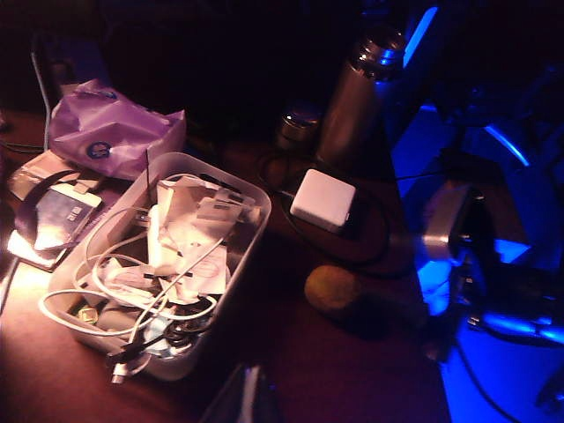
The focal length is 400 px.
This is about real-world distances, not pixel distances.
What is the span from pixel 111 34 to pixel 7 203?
0.368m

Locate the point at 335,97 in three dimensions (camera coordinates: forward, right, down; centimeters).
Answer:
(55.6, 6.4, -16.0)

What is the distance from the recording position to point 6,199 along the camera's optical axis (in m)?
0.489

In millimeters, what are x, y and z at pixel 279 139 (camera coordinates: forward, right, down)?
(630, -15, -115)

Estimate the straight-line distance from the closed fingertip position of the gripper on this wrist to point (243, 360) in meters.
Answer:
0.380

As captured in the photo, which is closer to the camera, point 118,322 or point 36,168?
point 118,322

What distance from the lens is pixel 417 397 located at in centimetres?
47.0

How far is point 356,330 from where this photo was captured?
19.67 inches

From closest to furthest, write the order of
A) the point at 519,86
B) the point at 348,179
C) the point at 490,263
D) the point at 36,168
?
the point at 490,263 → the point at 36,168 → the point at 348,179 → the point at 519,86

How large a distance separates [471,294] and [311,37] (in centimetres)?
65.7

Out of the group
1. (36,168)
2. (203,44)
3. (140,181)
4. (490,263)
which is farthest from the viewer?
(203,44)

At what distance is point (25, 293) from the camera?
1.440ft

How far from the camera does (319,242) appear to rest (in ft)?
1.832

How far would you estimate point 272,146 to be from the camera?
64.2 cm

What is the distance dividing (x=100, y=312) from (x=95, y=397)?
8.2 cm

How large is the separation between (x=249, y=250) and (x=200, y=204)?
7.4 centimetres

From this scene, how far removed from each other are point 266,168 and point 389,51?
0.239 metres

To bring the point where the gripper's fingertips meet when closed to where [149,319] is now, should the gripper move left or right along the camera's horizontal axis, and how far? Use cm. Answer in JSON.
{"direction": "left", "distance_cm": 12.2}

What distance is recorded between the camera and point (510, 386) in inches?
54.48

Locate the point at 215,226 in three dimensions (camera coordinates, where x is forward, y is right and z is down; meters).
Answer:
(0.441, -0.082, 0.016)

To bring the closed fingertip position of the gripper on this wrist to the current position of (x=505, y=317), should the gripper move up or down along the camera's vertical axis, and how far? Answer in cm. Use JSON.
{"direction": "down", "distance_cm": 5.3}

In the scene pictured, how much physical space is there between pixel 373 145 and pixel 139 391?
50.8 centimetres

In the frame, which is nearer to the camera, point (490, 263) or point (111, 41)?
point (490, 263)

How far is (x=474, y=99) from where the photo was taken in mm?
1554

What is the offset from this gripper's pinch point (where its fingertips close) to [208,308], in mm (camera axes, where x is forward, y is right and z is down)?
(288, -68, 54)

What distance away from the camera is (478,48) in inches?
63.52

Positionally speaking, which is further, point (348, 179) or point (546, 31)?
point (546, 31)
